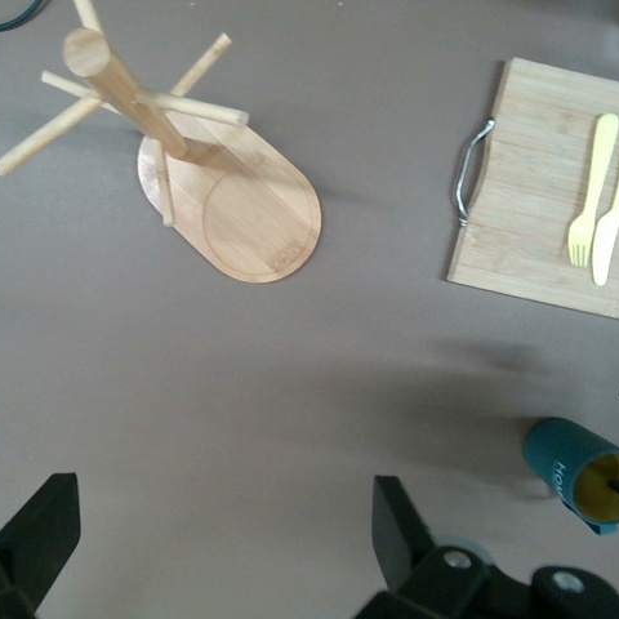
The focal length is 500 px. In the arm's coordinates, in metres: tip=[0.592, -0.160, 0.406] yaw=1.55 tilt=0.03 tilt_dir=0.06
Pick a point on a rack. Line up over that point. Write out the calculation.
Rack: at (253, 213)
Where the gripper would land: (247, 327)
Error right in the picture ≈ 0.009 m
Error up in the picture ≈ 0.126 m
Picture right, in the arm's axes = (cos(yaw), sin(yaw)) = (cos(1.55), sin(1.55)) = (0.021, 1.000)
Picture up, in the arm's axes = (-sin(yaw), cos(yaw)) = (-1.000, 0.021)
Move = error right × picture right + error up × picture up = 0.009 × (0.021, 1.000) + 0.126 × (-1.000, 0.021) = (-0.126, 0.012) m
Target = tip + move = (0.592, -0.160) + (-0.126, 0.012) = (0.466, -0.148) m
Length of the move = √((-0.126)² + 0.012²) = 0.127 m
Lined up already (within 0.02 m)? 0.127 ≥ 0.02, so no
